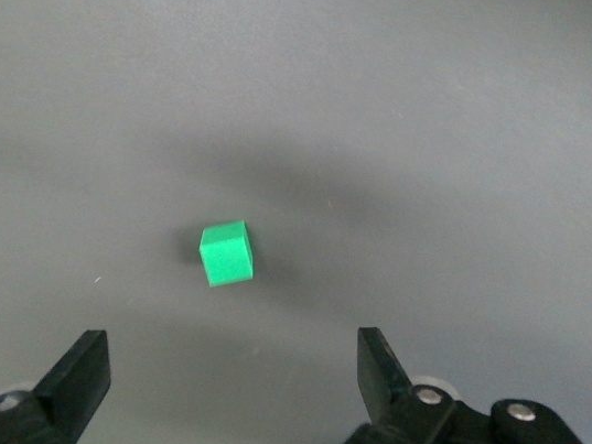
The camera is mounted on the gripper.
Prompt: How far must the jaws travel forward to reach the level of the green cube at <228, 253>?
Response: 6.4 in

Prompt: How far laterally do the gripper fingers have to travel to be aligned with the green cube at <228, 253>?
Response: 0.6 in to the left

